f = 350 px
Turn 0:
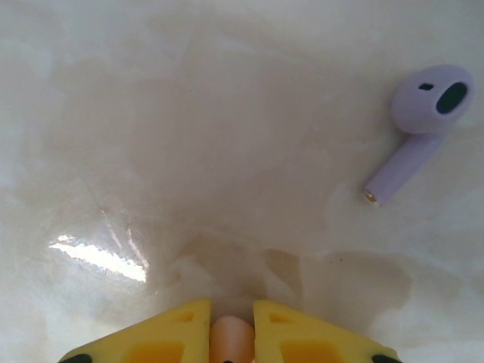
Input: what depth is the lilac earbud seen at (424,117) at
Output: 7.0 cm
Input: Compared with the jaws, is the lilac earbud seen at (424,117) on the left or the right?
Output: right
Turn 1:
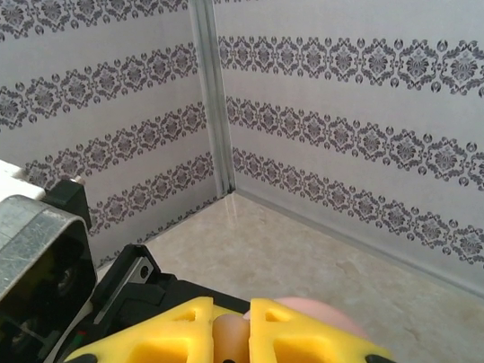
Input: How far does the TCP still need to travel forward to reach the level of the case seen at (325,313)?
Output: 1.7 cm
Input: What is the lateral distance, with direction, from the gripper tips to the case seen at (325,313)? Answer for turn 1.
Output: 3.1 cm right
